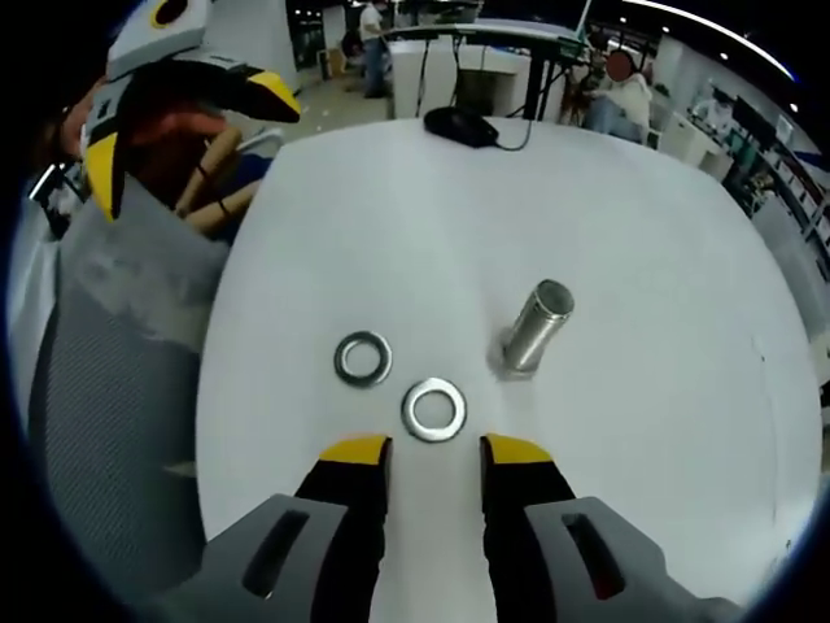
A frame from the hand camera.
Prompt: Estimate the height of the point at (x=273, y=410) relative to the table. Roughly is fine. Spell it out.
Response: zero inches

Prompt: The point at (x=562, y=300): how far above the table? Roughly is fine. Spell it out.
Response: three inches

